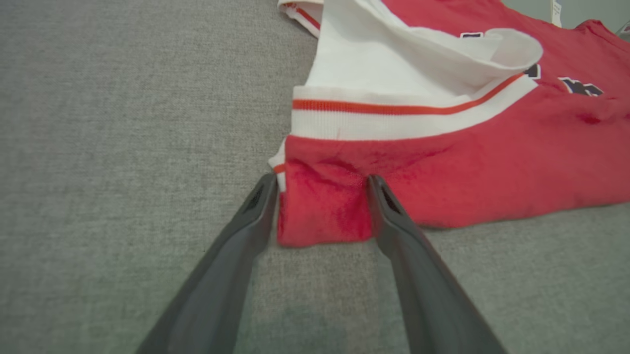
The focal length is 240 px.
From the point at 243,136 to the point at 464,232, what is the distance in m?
0.107

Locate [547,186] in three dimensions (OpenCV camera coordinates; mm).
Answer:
(117, 9, 117)

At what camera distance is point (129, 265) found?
0.075 meters

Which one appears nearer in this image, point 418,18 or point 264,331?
point 264,331

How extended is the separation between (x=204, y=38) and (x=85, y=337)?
0.477 feet

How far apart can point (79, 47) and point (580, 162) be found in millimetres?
282

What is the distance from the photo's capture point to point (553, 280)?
0.332 feet

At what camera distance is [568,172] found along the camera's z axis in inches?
4.84

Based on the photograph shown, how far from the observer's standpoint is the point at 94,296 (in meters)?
0.070

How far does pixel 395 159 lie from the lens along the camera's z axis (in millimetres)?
105

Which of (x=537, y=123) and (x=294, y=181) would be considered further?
(x=537, y=123)

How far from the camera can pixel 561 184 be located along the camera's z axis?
11.9 centimetres

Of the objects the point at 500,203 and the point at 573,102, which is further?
the point at 573,102

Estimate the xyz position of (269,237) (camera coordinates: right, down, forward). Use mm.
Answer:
(-17, 25, 88)

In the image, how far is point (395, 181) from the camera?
0.346ft

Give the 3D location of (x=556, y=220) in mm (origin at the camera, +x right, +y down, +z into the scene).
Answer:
(123, 27, 118)

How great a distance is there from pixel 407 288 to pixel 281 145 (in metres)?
0.070

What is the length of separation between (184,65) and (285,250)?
10.8 centimetres

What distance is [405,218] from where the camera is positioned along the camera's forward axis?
0.263ft

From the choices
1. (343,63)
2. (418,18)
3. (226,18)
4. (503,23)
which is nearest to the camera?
(343,63)

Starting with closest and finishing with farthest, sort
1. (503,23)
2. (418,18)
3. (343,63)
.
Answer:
(343,63)
(418,18)
(503,23)

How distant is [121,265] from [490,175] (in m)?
0.155

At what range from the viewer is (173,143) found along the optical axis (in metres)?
0.099
